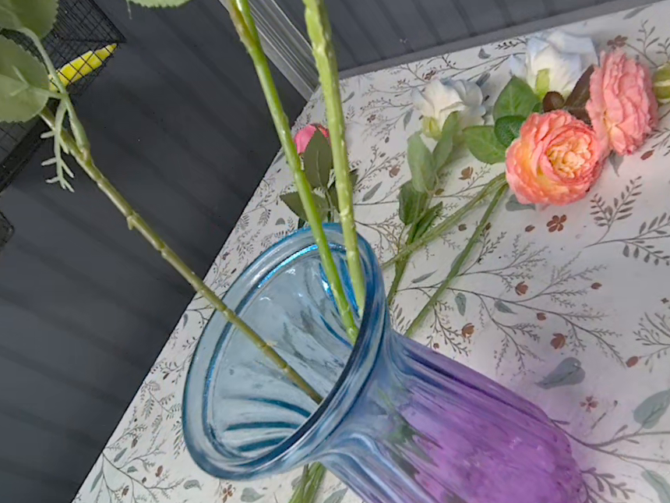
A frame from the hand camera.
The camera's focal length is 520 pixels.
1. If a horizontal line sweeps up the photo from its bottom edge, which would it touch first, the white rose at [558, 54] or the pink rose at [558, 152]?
The pink rose
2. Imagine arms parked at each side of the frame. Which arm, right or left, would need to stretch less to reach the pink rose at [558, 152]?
Right
